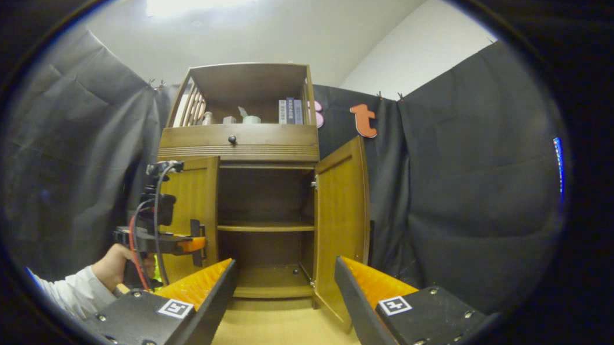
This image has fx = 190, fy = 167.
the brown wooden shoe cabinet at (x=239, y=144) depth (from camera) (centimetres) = 57
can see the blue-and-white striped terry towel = no
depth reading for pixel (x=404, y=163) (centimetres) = 122
